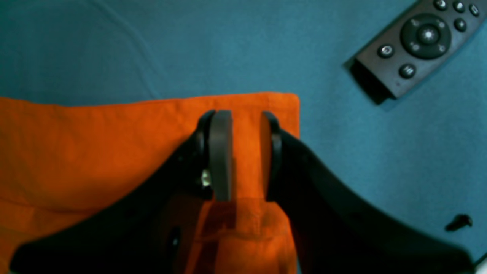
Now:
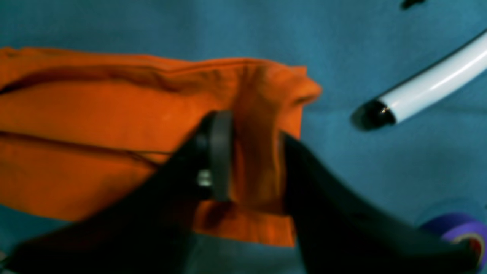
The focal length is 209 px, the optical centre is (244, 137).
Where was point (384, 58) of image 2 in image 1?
hidden
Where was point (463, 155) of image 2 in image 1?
out of view
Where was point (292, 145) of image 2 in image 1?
on the gripper
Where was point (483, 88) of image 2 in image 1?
out of view
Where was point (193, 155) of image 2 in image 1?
on the gripper
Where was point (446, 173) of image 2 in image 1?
out of view
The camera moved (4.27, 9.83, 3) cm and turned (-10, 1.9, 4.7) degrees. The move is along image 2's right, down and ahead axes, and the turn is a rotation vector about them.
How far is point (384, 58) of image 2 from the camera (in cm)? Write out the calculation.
Match in image 1: hidden, so can't triangulate
Estimated depth: about 12.6 cm
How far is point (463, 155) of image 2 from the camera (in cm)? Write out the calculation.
Match in image 1: out of view, so can't triangulate
Estimated depth: about 12.7 cm
